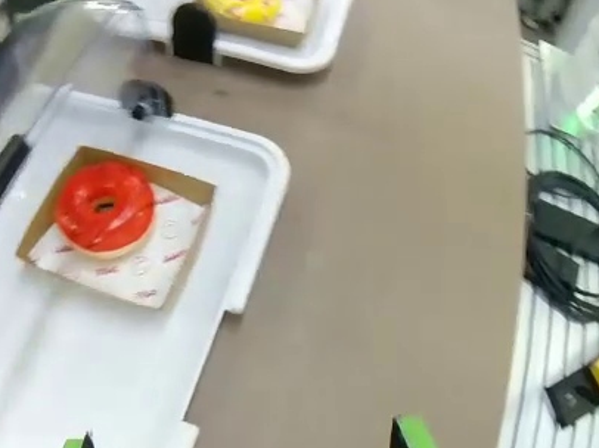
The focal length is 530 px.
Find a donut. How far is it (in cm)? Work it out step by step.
Position in the image: (105, 204)
Opposite edges: (55, 210), (154, 210)
Size in pixels = 154 - 55 = 99 px
Actual size ≈ 8.9 cm
Depth = focal length · actual size / size in pixels = 530 · 8.9 / 99 = 47.6 cm
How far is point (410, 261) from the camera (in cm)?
48.6
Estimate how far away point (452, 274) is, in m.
0.482
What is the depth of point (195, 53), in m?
0.574
